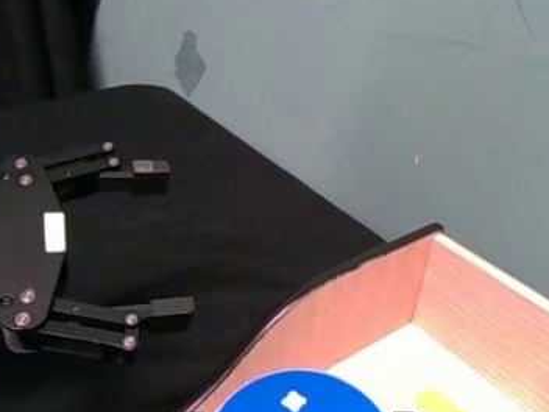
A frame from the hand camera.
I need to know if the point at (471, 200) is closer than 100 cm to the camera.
Yes.

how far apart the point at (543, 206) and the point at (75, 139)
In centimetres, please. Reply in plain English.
From the point at (543, 206) to the point at (75, 139) it is 45.1 cm.

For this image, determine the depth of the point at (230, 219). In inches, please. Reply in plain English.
Measured from the camera, the point at (230, 219) is 20.7 in away.

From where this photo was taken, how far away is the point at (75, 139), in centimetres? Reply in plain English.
Measured from the camera, the point at (75, 139) is 63.2 cm away.

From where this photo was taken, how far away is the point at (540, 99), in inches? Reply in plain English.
The point at (540, 99) appears at a camera distance of 14.6 in.

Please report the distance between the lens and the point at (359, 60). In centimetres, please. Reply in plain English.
The z-distance from the camera to the point at (359, 60) is 48.6 cm.

